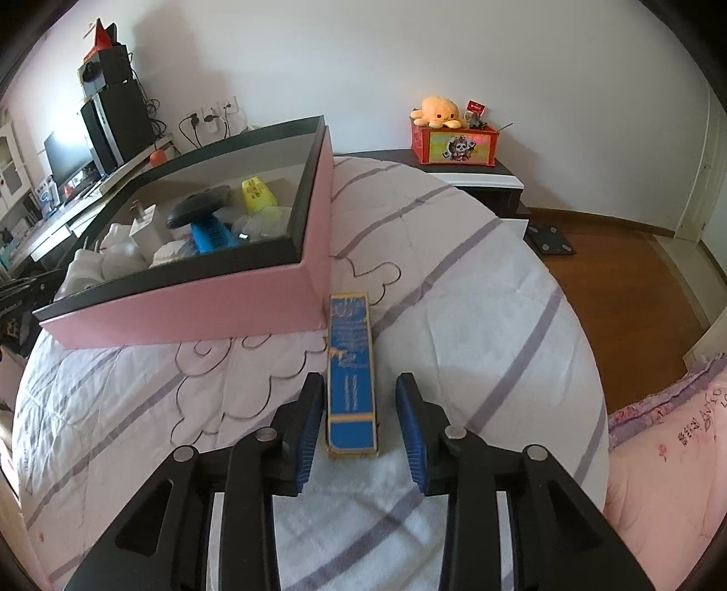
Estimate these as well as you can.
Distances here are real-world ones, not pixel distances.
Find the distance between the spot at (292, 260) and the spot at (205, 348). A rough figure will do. Approx. 8 centimeters.
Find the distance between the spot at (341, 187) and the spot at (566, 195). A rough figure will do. Approx. 167 centimeters.
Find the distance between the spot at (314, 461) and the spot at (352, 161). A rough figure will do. Approx. 28 centimeters.
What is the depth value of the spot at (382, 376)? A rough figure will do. Approx. 12 centimeters.
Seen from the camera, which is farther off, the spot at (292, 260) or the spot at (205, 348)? The spot at (205, 348).
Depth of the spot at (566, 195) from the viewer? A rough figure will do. Approx. 120 centimeters.
